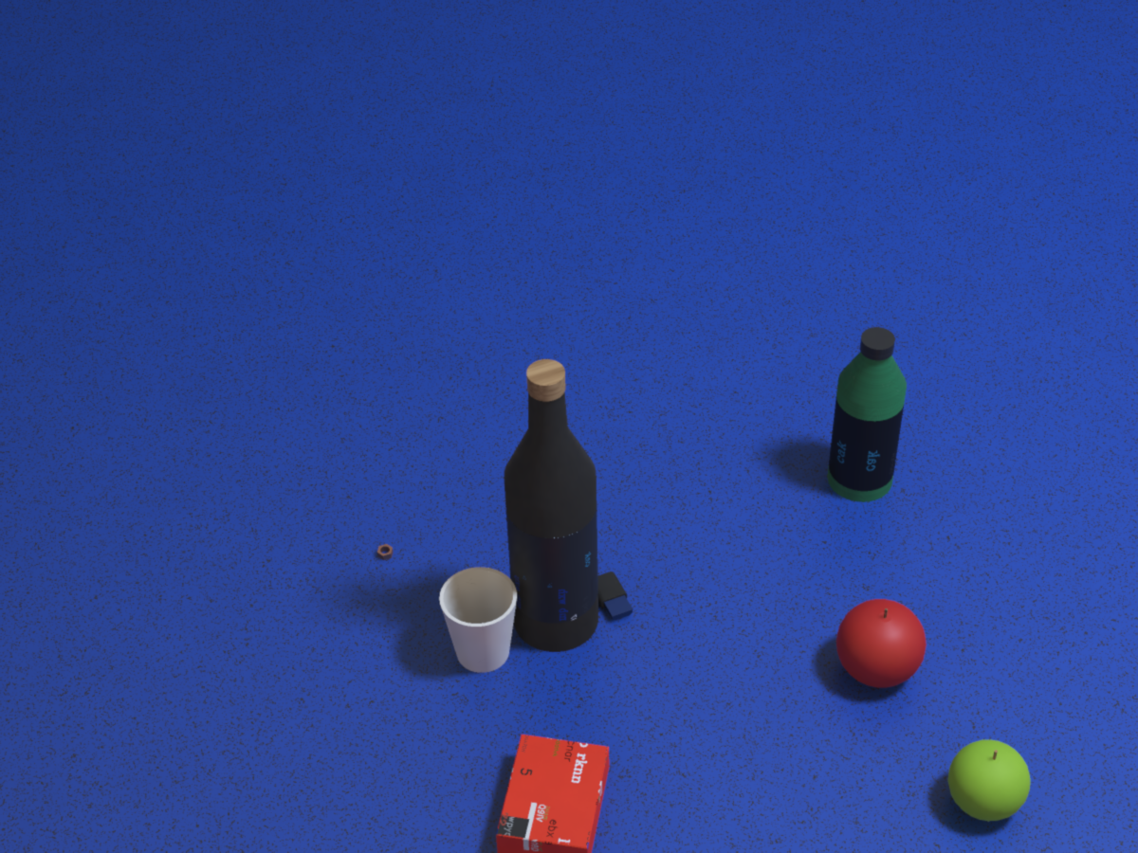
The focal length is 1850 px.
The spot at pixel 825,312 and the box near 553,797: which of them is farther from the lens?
The spot at pixel 825,312.
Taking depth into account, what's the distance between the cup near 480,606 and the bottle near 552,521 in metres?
0.15 m.
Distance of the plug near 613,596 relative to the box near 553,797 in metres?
0.23 m.
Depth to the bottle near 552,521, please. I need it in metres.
1.51 m.
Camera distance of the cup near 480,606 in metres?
1.62 m.
